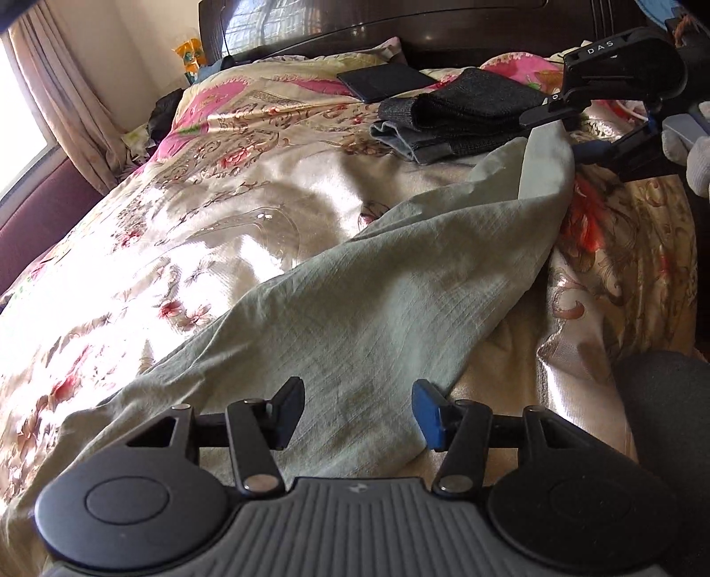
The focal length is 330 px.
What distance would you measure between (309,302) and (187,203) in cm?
43.9

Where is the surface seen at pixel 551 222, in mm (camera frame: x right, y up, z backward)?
(124, 56, -181)

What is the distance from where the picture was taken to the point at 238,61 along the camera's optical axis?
0.929 metres

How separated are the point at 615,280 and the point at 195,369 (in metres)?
0.281

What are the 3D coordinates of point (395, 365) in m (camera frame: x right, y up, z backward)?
(0.021, -0.031, -0.181)

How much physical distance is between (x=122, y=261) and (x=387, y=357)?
491 millimetres

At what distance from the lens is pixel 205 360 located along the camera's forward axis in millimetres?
207

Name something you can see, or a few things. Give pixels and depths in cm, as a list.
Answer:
- floral satin bedspread (199, 213): 44.8 cm

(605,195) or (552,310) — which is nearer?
(552,310)

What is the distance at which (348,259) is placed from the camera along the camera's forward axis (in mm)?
202

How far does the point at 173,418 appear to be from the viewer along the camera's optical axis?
82mm

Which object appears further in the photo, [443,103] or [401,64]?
[401,64]

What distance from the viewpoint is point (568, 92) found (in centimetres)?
14.9

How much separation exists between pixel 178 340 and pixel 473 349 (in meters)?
0.234

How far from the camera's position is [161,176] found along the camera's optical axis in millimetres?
622

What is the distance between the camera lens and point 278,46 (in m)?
0.865

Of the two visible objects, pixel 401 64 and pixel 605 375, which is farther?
pixel 401 64

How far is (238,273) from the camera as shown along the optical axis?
289 mm
